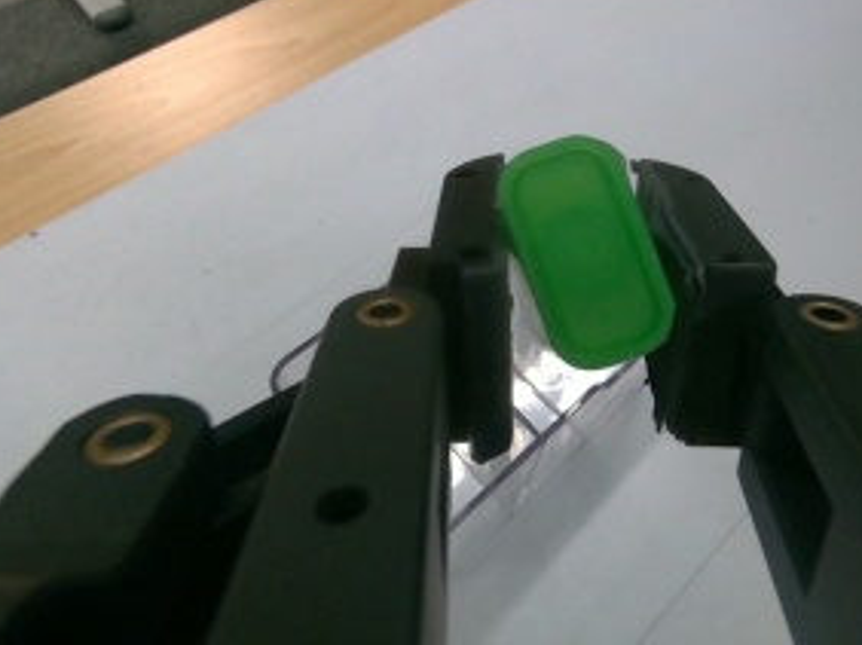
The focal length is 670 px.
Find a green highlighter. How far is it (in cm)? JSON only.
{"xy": [573, 218], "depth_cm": 9.2}
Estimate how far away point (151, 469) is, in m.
0.058
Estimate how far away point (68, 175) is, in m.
0.339
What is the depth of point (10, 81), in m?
1.167
